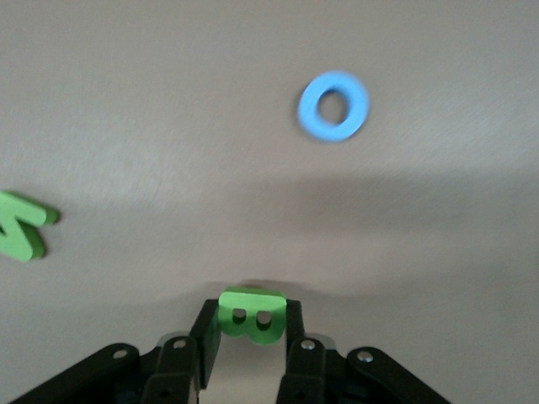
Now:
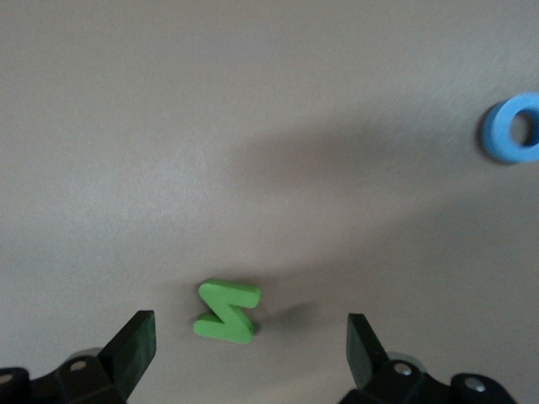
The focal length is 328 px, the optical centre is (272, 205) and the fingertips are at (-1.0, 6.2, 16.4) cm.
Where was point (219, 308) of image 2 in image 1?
[4, 219]
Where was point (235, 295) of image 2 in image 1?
[25, 211]
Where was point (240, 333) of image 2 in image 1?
[22, 250]
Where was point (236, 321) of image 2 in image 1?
[20, 236]
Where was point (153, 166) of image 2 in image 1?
out of view
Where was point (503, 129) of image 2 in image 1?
[311, 108]
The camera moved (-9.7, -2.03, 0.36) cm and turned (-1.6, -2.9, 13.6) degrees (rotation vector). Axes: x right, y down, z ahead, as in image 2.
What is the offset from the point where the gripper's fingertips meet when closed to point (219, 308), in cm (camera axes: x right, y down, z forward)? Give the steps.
In image 1: (4, 219)
Lens distortion: small
Without the rotation = (4, 219) rotated by (1.6, 2.9, -13.6) degrees = (40, 268)
Shift in x = 40 - 219 = -179 px
Pixels from centre = 40 - 272 = -232 px
Depth = (focal length * move right - pixels from centre * move ahead) / shift = (328 * (-9.7) - (-232) * 0.36) / (-179) = (-3181.6 - (-83.52)) / (-179) = -3098.08 / (-179) = 17.3 cm
Right of the camera = (x - centre x) * depth / focal length = (219 - 272) * 17.3 / 328 = -2.8 cm
Down from the camera = (y - centre y) * depth / focal length = (308 - 205) * 17.3 / 328 = 5.4 cm
From the fingertips = (right, down, depth) - fingertips = (-2.8, 5.4, 17.3) - (-1.0, 6.2, 16.4) = (-1.8, -0.8, 0.9) cm
Between the fingers? maybe
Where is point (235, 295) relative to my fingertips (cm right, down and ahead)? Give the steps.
In image 1: (25, 211)
Lens distortion: small
Without the rotation = (25, 211) rotated by (1.6, 2.9, -13.6) degrees = (57, 256)
Shift in x = 57 - 235 = -178 px
Pixels from centre = 57 - 272 = -215 px
Depth = (focal length * move right - pixels from centre * move ahead) / shift = (328 * (-9.7) - (-215) * 0.36) / (-178) = (-3181.6 - (-77.4)) / (-178) = -3104.2 / (-178) = 17.4 cm
Right of the camera = (x - centre x) * depth / focal length = (235 - 272) * 17.4 / 328 = -2.0 cm
Down from the camera = (y - centre y) * depth / focal length = (295 - 205) * 17.4 / 328 = 4.8 cm
From the fingertips = (right, down, depth) - fingertips = (-2.0, 4.8, 17.4) - (-1.0, 6.2, 16.4) = (-1.0, -1.4, 1.0) cm
Between the fingers? maybe
